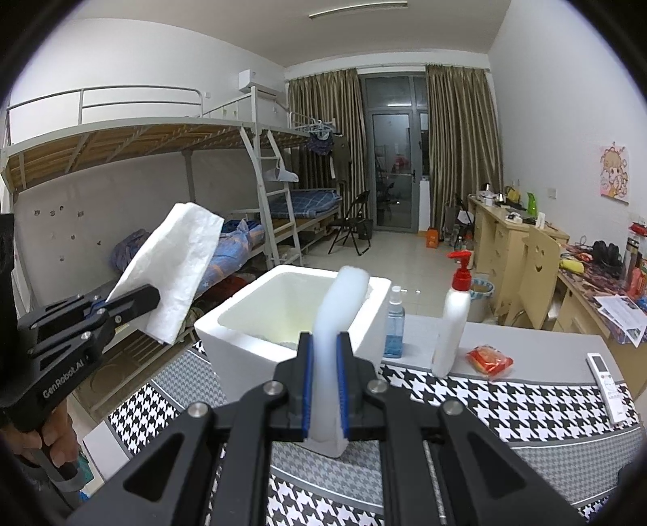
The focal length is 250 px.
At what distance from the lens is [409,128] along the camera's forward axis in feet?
10.39

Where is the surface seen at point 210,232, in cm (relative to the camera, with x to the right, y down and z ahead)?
(-8.9, -3.4, 17.9)

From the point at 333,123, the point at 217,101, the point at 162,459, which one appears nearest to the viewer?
the point at 162,459

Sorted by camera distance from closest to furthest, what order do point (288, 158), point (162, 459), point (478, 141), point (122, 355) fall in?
point (162, 459), point (122, 355), point (478, 141), point (288, 158)

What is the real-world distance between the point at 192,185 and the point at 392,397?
2834 mm

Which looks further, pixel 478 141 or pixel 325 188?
pixel 325 188

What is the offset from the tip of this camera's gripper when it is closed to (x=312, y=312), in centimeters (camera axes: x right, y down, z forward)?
(-1.9, 1.8, 23.3)

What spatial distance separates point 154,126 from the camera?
101.4cm

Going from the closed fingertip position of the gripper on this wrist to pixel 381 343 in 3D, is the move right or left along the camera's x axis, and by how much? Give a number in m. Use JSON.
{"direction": "right", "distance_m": 0.076}

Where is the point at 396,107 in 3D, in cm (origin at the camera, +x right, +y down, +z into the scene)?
(111.7, -261.9, 309.0)

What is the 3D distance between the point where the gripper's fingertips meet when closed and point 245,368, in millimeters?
129

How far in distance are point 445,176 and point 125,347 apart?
163.34 inches

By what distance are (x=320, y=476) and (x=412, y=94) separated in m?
4.25

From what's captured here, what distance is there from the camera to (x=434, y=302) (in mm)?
1912

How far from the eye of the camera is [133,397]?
0.981 ft

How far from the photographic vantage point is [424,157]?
3.25m

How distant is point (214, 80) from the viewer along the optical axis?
212.7cm

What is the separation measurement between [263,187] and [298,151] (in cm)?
251.6

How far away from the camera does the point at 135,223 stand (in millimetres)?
1739

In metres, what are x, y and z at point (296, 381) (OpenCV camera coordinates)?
(-0.010, 0.037, 0.081)

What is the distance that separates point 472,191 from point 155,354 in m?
4.07

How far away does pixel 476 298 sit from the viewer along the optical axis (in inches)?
57.98

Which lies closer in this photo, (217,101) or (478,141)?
(217,101)

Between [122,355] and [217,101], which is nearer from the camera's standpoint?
[122,355]

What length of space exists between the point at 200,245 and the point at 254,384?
144 mm

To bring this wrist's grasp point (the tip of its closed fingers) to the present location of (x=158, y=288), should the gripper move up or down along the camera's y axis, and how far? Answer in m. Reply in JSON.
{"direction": "up", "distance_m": 0.027}

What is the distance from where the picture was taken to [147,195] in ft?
5.93
